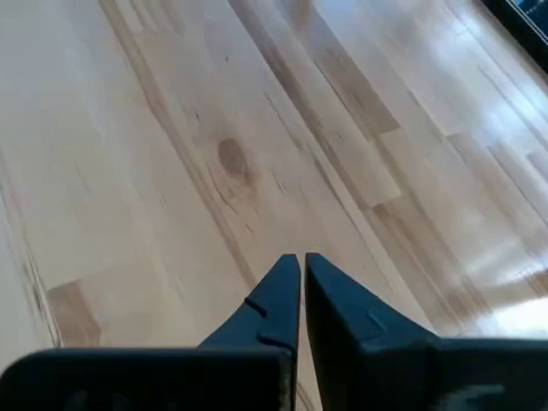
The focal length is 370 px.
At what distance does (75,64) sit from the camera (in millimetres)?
207

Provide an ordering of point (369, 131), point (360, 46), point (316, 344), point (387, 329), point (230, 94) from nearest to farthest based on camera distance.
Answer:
point (387, 329), point (316, 344), point (230, 94), point (369, 131), point (360, 46)

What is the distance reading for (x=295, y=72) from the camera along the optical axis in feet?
0.919

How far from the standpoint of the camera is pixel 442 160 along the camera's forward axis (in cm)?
30.1

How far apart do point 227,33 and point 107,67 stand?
0.097m

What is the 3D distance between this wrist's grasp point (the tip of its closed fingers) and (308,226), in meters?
0.109

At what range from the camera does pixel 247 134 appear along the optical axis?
9.16 inches

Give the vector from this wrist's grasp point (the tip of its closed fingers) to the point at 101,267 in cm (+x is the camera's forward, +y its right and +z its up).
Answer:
(5.3, -8.5, -0.9)

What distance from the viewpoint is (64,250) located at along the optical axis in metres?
0.160

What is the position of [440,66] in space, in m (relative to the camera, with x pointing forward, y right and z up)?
(0.375, 0.167, 0.140)

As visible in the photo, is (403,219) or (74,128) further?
(403,219)

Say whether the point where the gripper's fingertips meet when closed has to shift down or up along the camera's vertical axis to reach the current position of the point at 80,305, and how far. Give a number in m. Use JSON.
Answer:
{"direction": "down", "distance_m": 0.023}

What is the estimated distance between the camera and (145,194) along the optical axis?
0.187m

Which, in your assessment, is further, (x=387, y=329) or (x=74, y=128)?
(x=74, y=128)

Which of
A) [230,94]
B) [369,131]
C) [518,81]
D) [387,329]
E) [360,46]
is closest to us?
[387,329]

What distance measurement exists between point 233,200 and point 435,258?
5.53 inches

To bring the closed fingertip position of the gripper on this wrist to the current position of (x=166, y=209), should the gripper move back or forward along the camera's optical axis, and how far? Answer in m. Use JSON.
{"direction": "forward", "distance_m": 0.078}

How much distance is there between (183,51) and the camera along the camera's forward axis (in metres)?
0.245

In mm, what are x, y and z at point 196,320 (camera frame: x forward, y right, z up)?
(168, -35, -52)

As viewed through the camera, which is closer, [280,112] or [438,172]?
[280,112]

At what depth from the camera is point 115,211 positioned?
17.7cm

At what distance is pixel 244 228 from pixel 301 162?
66 millimetres

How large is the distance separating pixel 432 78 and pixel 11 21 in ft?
1.108

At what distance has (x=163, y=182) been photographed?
19.4cm

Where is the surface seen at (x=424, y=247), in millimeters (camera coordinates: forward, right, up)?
(247, 99, -28)

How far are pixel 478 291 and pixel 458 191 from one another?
8.1 cm

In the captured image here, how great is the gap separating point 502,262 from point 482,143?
0.120 meters
